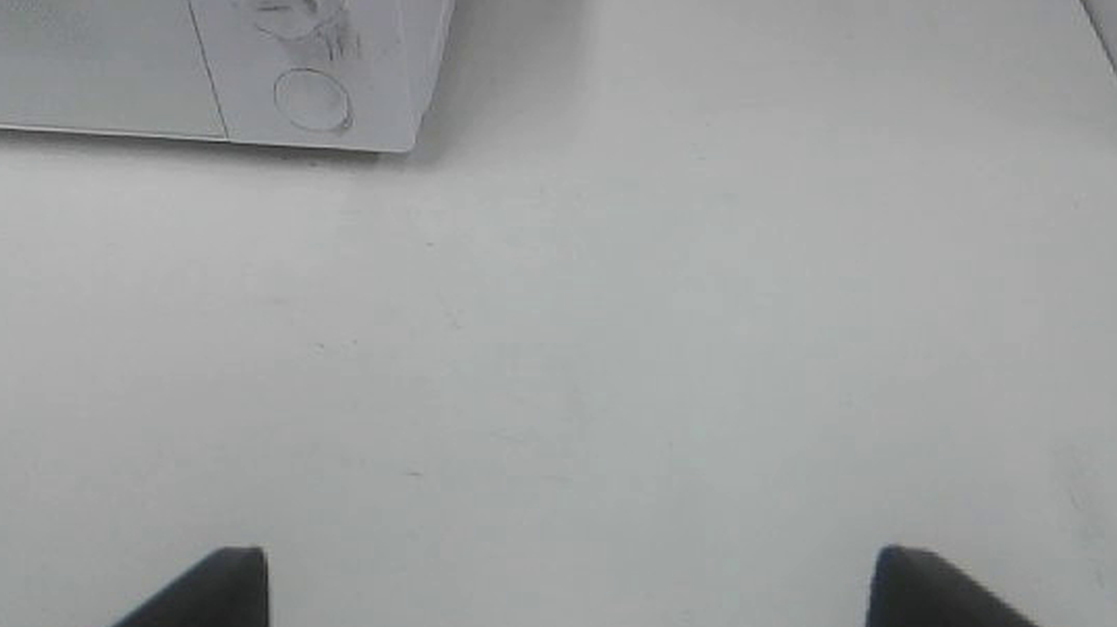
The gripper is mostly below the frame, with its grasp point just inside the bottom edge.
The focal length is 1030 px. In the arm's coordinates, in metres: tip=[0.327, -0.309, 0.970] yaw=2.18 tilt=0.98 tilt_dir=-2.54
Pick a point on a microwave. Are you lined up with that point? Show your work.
Microwave: at (279, 19)
Going straight down, the gripper lands: below the picture
Error right in the picture ≈ -0.117 m
Error up in the picture ≈ 0.328 m
Picture right, in the arm's axes = (cos(yaw), sin(yaw)) = (cos(2.18), sin(2.18)) = (-0.572, 0.820)
Picture up, in the arm's axes = (-sin(yaw), cos(yaw)) = (-0.820, -0.572)
Move = error right * picture right + error up * picture up = -0.117 * (-0.572, 0.820) + 0.328 * (-0.820, -0.572) = (-0.202, -0.284) m
New position = tip + move = (0.327, -0.309) + (-0.202, -0.284) = (0.125, -0.593) m
Length of the move = sqrt((-0.202)^2 + (-0.284)^2) = 0.349 m
Lined up (within 0.02 m)? 0.349 >= 0.02, so no
